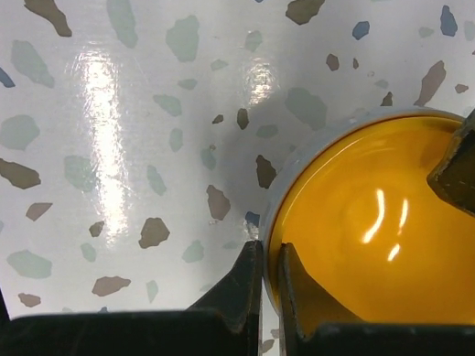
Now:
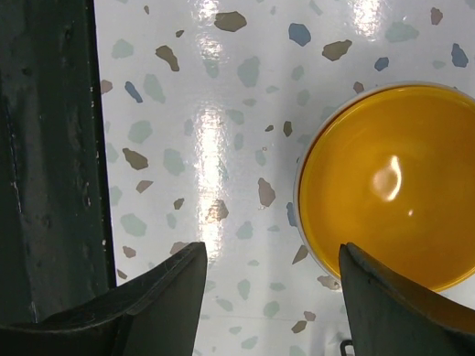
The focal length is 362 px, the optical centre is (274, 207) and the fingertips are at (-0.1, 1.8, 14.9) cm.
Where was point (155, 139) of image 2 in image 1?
[45, 143]
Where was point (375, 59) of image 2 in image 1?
[353, 23]
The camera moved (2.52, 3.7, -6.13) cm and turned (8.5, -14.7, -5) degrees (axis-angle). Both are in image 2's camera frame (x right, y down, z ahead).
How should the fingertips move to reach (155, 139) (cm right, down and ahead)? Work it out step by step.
Same point in image 1: (45, 143)
Lens distortion: small
With the camera's turn undone = (45, 143) rotated by (-8.5, 14.7, 5) degrees = (165, 188)
Disparity in y = 188 - 139 = 49 px
Pixels from centre = 188 - 207 = -19 px
Depth = (focal length · move down - pixels from centre · move ahead) / disparity = (362 · 3.7 - (-19) · (-6.13)) / 49 = (1339.4 - 116.47) / 49 = 1222.93 / 49 = 25.0 cm
Right of the camera = (x - centre x) · depth / focal length = (155 - 274) · 25.0 / 362 = -8.2 cm
Down from the camera = (y - centre y) · depth / focal length = (139 - 207) · 25.0 / 362 = -4.7 cm
Offset = (right, down, depth) - fingertips = (-8.2, -4.7, 25.0) - (-0.1, 1.8, 14.9) = (-8.1, -6.5, 10.1) cm
If I closed now, would that point be between the fingertips? no
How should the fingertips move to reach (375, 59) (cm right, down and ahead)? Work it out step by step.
Same point in image 1: (353, 23)
Lens distortion: small
With the camera's turn undone = (353, 23) rotated by (-8.5, 14.7, 5) degrees = (464, 84)
Disparity in x = 464 - 375 = 89 px
Pixels from centre = 464 - 274 = 190 px
Depth = (focal length · move right - pixels from centre · move ahead) / disparity = (362 · 2.52 - 190 · (-6.13)) / 89 = (912.24 - (-1164.7)) / 89 = 2076.94 / 89 = 23.3 cm
Right of the camera ≈ 6.6 cm
Down from the camera ≈ -9.7 cm
Offset = (right, down, depth) - fingertips = (6.6, -9.7, 23.3) - (-0.1, 1.8, 14.9) = (6.7, -11.5, 8.4) cm
If I closed now, would that point be between the fingertips? no
